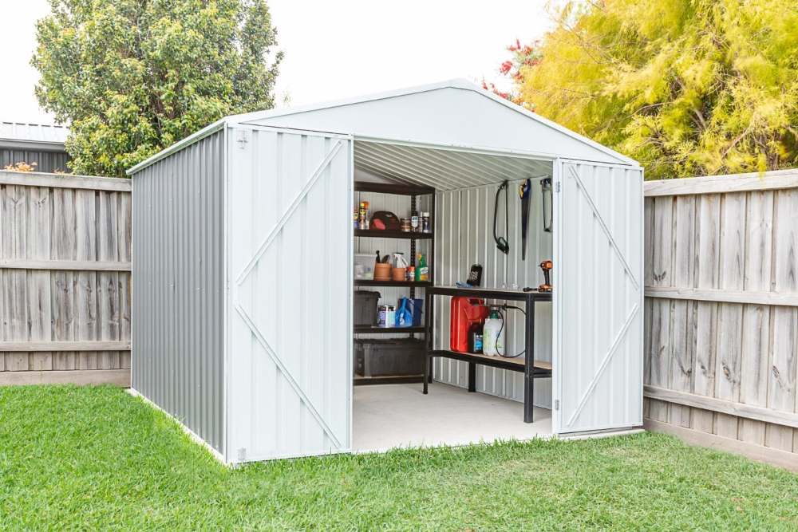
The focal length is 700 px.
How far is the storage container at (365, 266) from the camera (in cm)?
780.9
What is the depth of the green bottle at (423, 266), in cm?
791.8
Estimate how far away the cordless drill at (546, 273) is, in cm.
628.5
